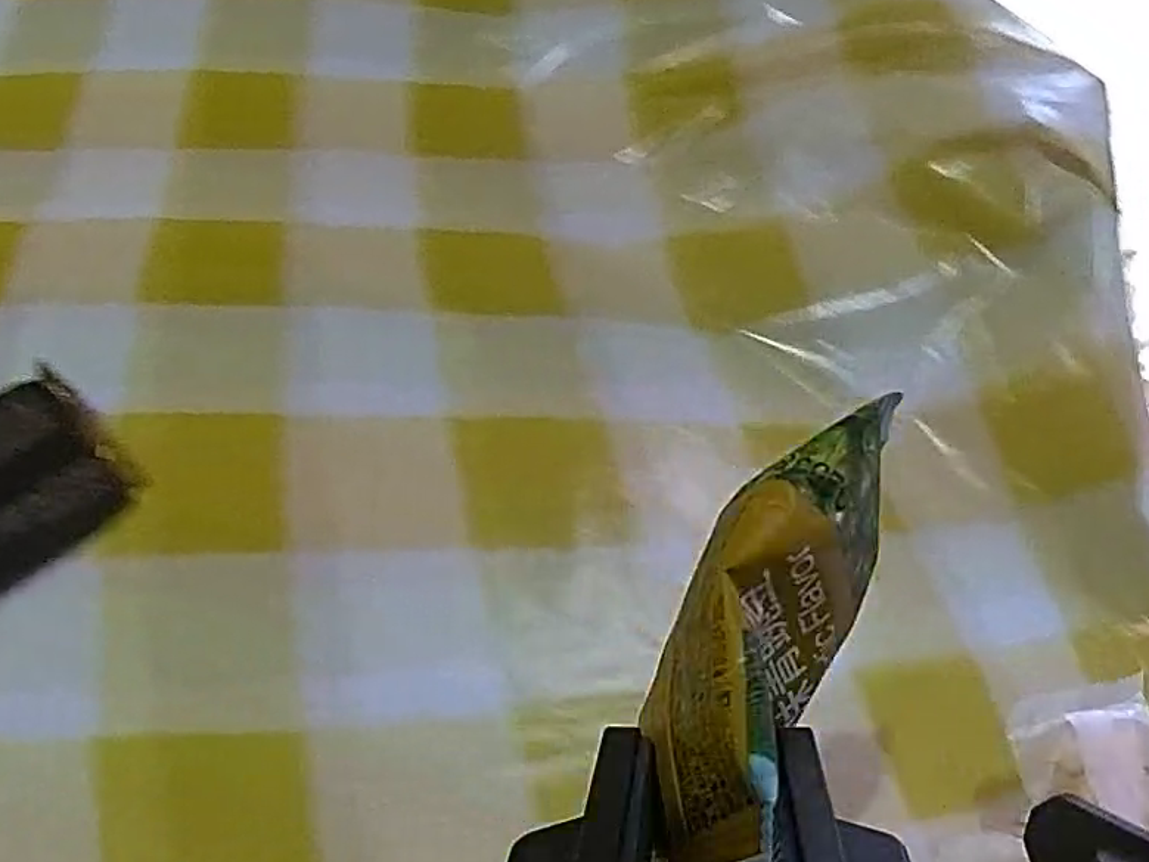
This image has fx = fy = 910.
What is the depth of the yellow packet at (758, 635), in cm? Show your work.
Physical size ≈ 2.0 cm
Edge pixels: (680, 608), (831, 660)
Apparent size = √((831 - 680)² + (660 - 608)²) = 160 px
Distance from the camera = focal length × physical size / apparent size = 910 × 2.0 / 160 = 11.4 cm
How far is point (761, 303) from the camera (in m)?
0.402
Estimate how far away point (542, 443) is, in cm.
31.5
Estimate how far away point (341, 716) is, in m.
0.224
